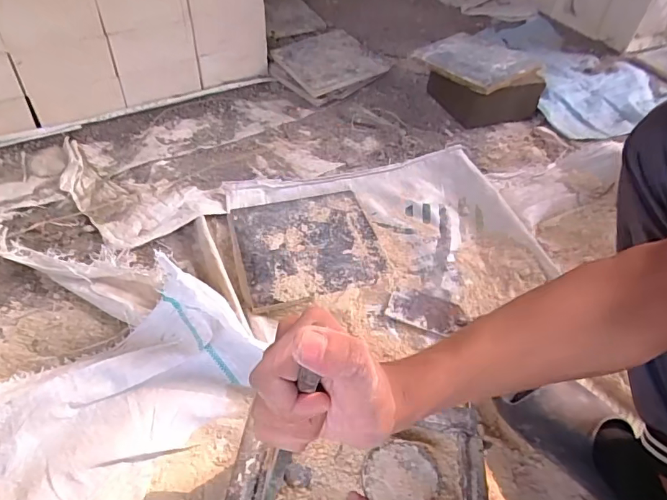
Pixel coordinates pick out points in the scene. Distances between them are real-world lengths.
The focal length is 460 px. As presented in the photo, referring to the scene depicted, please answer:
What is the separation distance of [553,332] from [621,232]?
0.220 meters

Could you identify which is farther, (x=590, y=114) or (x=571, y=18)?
(x=571, y=18)

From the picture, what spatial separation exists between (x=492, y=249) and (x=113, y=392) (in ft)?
2.159

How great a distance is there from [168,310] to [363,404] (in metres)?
0.504

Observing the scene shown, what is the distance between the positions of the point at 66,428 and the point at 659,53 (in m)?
1.730

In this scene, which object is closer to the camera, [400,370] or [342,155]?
[400,370]

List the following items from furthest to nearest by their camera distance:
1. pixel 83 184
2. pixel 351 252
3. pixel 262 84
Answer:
pixel 262 84
pixel 83 184
pixel 351 252

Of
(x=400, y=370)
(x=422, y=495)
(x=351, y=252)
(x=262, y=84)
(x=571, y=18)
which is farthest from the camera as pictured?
(x=571, y=18)

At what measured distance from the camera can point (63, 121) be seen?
0.994m

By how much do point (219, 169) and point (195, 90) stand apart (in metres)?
0.316

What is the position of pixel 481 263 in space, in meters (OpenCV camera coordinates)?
(0.259, 0.025, 0.829)

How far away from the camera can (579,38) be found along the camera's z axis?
1512mm

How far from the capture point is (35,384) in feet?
1.870

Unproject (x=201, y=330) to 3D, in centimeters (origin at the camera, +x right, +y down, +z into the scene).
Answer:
(-17.7, 10.9, 60.8)

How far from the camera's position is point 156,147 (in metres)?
1.012

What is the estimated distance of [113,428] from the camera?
552 mm

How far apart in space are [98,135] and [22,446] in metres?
0.716

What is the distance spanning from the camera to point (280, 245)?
81.2cm

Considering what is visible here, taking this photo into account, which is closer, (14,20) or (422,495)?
(422,495)

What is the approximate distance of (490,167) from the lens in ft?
3.412

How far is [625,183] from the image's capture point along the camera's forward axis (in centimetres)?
45.4

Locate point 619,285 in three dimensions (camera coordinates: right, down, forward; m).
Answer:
(0.191, 0.024, 0.321)

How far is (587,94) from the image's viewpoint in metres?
1.303
